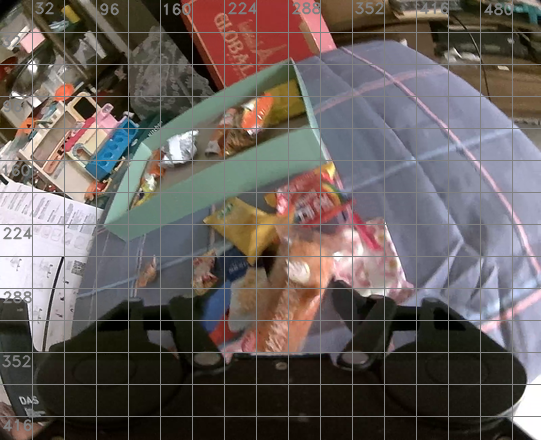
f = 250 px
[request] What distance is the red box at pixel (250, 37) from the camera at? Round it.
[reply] Depth: 0.51 meters.
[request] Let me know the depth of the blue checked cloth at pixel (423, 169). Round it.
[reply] 0.22 meters, roughly.
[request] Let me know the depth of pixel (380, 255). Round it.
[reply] It's 0.19 meters away.
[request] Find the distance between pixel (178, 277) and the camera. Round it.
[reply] Maybe 0.30 meters.
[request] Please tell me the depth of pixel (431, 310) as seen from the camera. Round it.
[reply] I'd say 0.07 meters.
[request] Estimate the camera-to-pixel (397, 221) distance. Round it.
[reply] I'd say 0.21 meters.
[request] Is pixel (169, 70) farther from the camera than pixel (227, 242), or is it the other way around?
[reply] Pixel (169, 70) is the farther one.
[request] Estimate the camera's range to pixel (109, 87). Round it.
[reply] The depth is 1.05 meters.
